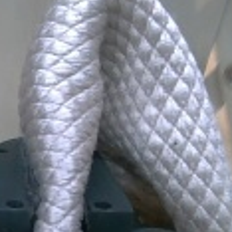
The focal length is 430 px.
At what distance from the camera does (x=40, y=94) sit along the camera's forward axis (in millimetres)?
88

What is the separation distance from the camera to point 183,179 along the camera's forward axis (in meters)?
0.096

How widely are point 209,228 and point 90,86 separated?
1.56 inches

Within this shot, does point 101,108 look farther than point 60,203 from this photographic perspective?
Yes

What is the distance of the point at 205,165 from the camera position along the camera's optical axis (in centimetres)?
9.7

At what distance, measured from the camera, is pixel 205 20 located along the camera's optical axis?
0.163 m

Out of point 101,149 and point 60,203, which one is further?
point 101,149

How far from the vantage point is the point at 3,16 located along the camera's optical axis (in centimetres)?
19.9

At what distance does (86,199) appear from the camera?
8.4 cm

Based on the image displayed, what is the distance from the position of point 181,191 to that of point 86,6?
0.142 ft

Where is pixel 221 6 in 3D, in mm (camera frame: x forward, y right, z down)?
(165, 34, -36)

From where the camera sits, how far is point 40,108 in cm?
8.7

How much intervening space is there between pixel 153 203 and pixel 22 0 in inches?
5.20

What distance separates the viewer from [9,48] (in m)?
0.212

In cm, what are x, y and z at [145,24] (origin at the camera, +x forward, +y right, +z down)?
(9.5, 0.5, -1.9)

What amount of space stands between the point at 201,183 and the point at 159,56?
0.028 m

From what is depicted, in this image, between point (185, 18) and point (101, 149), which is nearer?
point (101, 149)

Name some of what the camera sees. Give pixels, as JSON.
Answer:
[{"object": "silver-white braided rope", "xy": [101, 54]}]
